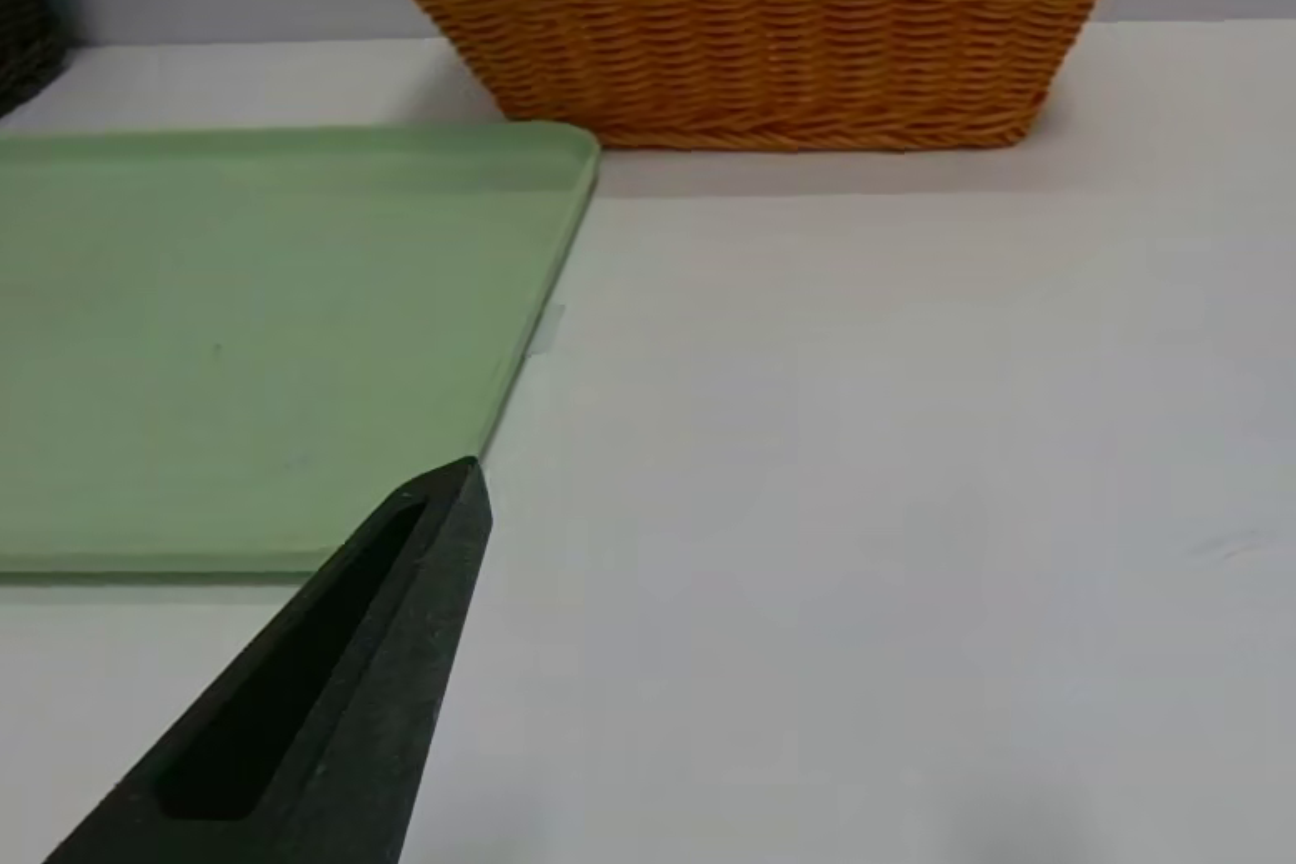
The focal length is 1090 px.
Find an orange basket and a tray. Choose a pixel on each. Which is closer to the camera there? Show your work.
Orange basket: pixel (758, 55), depth ≈ 42.5 cm
Tray: pixel (117, 332), depth ≈ 36.3 cm
Compare the depths: 36.3 < 42.5
Closer: tray
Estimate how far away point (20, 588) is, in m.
0.271
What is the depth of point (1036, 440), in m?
0.307
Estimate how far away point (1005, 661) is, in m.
0.244
